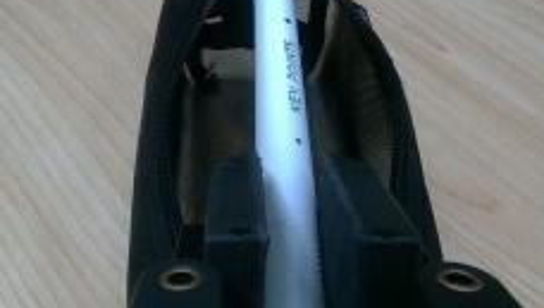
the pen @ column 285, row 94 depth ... 15.1 centimeters.
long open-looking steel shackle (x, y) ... No long open-looking steel shackle in this image.
